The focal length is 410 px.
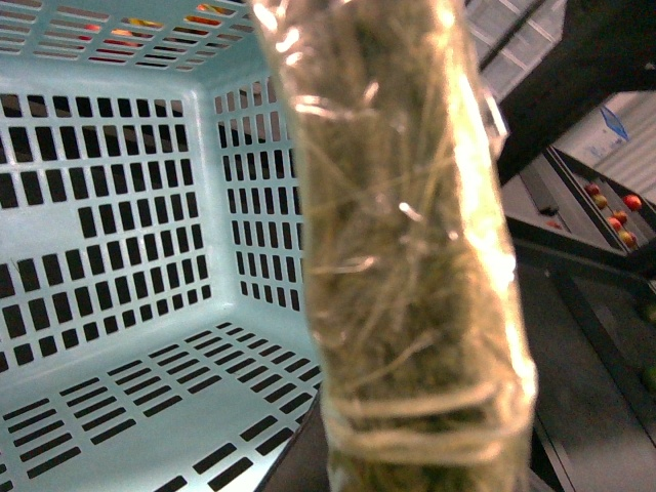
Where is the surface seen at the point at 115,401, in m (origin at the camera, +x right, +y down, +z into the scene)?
(-0.135, 0.102, 0.254)

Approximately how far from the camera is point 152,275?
31.5 centimetres

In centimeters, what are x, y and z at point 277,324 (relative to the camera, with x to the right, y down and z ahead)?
(-4.4, 6.7, 32.7)

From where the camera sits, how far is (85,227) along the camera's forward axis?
28.2 centimetres

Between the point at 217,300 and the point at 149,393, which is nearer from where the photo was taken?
the point at 149,393

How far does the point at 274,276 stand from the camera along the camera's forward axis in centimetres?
32.5

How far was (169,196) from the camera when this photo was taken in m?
0.32

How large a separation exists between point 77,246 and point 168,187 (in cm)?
7.6

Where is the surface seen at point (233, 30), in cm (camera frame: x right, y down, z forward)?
(-5.7, -11.8, 23.7)

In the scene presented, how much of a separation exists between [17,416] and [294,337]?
177 millimetres

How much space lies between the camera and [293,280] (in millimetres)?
315

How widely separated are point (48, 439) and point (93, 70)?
21.9 cm

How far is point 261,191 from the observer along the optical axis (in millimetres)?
310

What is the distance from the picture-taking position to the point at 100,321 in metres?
0.29

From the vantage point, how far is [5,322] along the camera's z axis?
0.25m

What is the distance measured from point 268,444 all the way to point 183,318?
14.8 centimetres

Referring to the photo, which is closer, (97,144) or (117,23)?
(117,23)

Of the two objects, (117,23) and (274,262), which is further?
(274,262)

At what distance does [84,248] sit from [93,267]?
0.02 m

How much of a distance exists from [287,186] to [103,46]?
135mm

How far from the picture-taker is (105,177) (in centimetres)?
29.7
